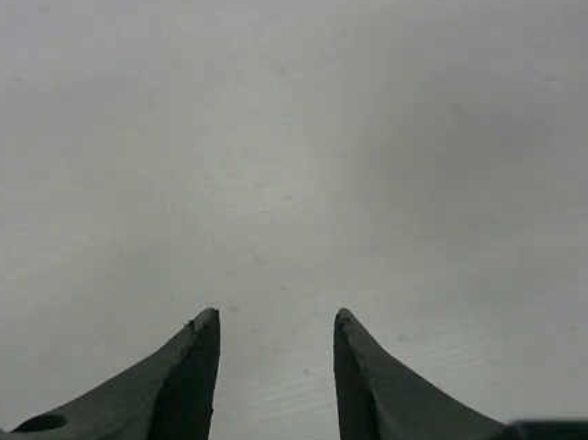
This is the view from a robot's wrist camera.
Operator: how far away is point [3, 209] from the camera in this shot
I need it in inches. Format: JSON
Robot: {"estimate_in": 11.0}
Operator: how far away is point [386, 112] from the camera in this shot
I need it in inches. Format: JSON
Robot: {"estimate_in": 12.1}
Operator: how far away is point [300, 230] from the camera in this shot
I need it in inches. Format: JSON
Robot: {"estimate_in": 11.6}
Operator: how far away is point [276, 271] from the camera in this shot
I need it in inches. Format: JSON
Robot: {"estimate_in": 11.5}
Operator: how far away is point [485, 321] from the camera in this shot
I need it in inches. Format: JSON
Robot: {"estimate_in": 11.8}
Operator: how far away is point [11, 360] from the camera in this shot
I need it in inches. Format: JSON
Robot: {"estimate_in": 10.7}
